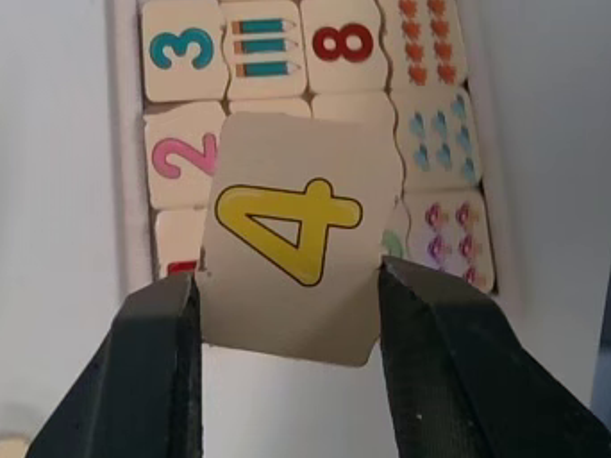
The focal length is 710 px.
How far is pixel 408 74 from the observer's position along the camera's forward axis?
246 mm

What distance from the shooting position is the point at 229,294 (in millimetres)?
100

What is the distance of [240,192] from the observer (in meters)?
0.100

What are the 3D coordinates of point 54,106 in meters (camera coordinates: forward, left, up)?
(0.226, 0.083, 0.041)

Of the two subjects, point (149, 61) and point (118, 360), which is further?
point (149, 61)

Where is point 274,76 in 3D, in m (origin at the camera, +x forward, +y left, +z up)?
(0.236, 0.011, 0.051)

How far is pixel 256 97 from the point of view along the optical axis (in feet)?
0.766

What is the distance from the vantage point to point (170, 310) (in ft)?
0.277

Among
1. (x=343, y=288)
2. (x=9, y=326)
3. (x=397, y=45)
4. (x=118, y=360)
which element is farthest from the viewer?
(x=397, y=45)

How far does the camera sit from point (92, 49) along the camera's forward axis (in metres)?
0.231

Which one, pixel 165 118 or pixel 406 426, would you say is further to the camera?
pixel 165 118

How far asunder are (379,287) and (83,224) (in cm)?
14.7

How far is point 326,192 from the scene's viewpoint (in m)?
0.100

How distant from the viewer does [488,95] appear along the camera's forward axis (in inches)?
9.94

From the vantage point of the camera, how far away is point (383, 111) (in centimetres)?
24.1

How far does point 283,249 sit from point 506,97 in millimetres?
180

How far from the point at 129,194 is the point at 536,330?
14.2 centimetres

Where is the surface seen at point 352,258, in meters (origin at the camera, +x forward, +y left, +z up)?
(0.099, -0.006, -0.004)

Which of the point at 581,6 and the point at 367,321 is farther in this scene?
the point at 581,6

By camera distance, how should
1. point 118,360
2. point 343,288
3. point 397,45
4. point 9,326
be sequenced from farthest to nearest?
point 397,45 → point 9,326 → point 343,288 → point 118,360

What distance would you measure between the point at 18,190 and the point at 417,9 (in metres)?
0.149

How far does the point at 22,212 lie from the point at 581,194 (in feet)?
0.622

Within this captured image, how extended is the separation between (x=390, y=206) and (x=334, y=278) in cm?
1.3
